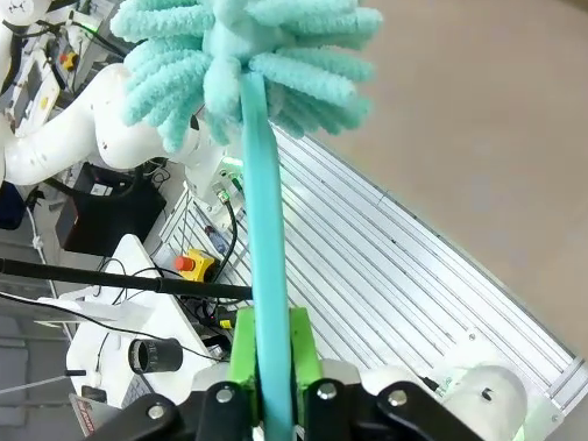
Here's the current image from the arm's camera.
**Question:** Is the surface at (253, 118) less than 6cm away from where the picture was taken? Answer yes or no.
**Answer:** No

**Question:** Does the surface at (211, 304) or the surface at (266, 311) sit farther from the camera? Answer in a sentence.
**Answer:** Between the surface at (211, 304) and the surface at (266, 311), the object deeper in the scene is the surface at (211, 304).

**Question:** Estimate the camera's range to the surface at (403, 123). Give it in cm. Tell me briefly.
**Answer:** The surface at (403, 123) appears at a camera distance of 65.2cm.

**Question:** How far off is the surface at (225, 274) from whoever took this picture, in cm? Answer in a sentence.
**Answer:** Looking through the camera, the surface at (225, 274) is about 101.9cm away.

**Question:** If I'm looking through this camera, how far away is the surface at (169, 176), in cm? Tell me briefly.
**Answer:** The camera is separated from the surface at (169, 176) by 250.1cm.

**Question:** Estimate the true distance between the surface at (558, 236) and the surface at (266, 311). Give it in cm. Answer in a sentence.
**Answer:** The surface at (558, 236) and the surface at (266, 311) sit about 52.1cm from each other.

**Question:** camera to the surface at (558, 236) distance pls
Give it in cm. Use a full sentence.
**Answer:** The distance from the camera to the surface at (558, 236) comes out to 48.4cm.

